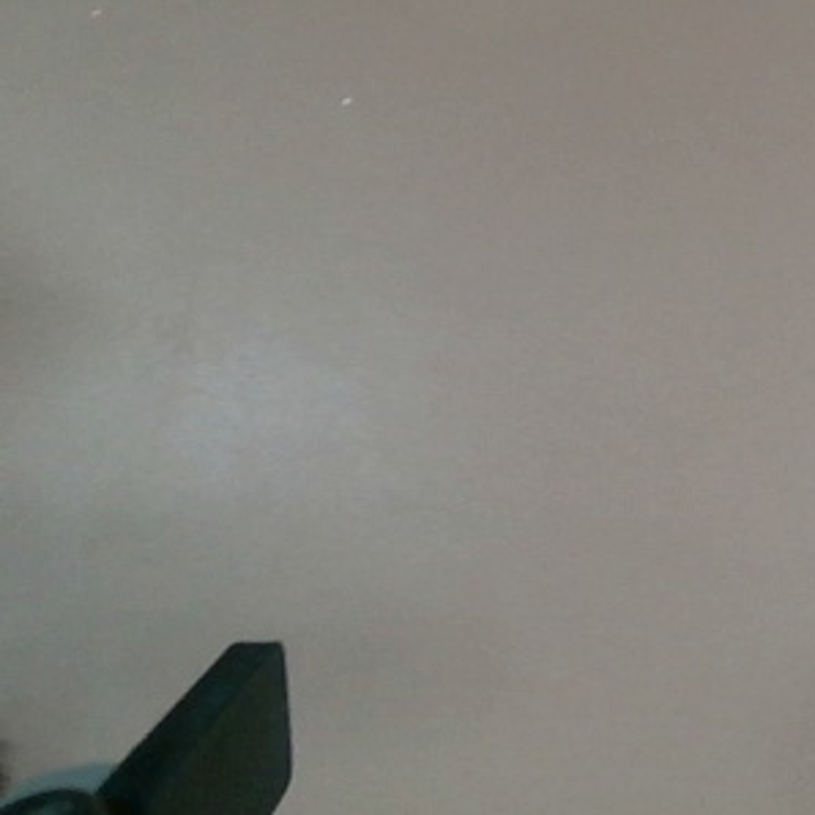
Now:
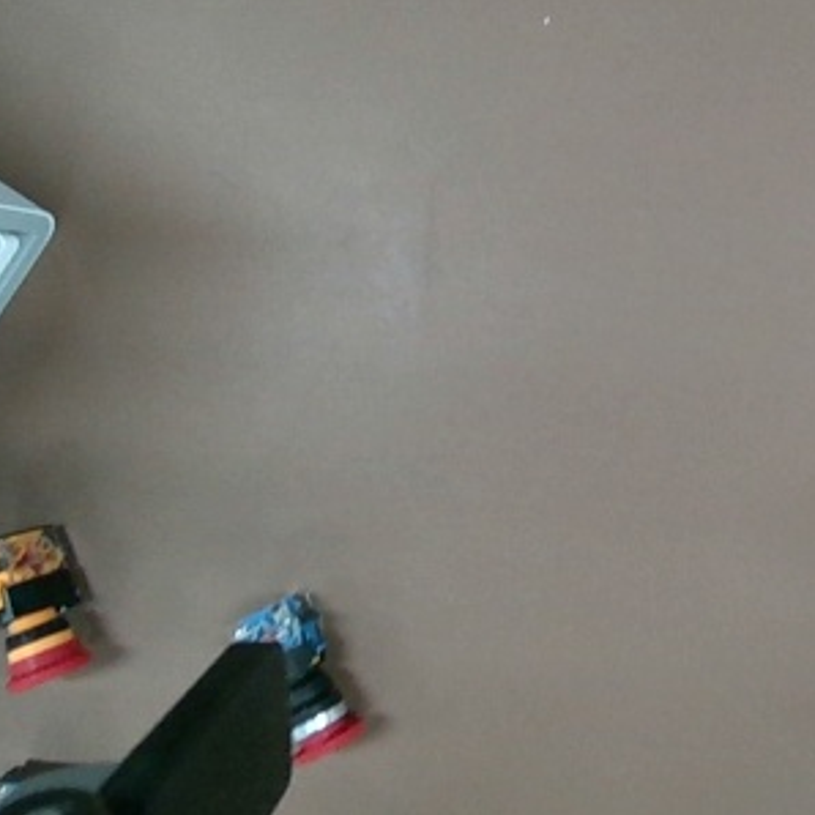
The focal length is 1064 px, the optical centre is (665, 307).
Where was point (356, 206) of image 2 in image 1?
[115, 274]
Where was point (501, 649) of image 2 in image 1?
hidden
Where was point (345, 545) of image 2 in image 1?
[29, 657]
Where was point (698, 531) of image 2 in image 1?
[436, 678]
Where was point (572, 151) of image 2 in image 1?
[355, 237]
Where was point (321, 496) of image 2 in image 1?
[13, 595]
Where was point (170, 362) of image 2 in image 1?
out of view
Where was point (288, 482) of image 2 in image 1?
out of view
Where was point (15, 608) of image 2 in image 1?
out of view
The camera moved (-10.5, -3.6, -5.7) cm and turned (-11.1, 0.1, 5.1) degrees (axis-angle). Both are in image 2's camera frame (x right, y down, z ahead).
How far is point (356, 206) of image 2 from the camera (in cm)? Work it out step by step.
Match in image 1: (115, 274)
Lens distortion: small
Corrected for the turn = (115, 274) rotated by (11.1, -0.1, -5.1) degrees = (91, 115)
Disparity in x = 91 - 356 = -265 px
Pixels from centre = 91 - 665 = -574 px
Depth = (focal length * move right - pixels from centre * move ahead) / disparity = (1064 * (-10.5) - (-574) * (-5.7)) / (-265) = (-11172 - 3271.8) / (-265) = -14443.8 / (-265) = 54.5 cm
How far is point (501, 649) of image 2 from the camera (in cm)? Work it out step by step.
Match in image 1: hidden, so can't triangulate
Depth ~ 53.7 cm
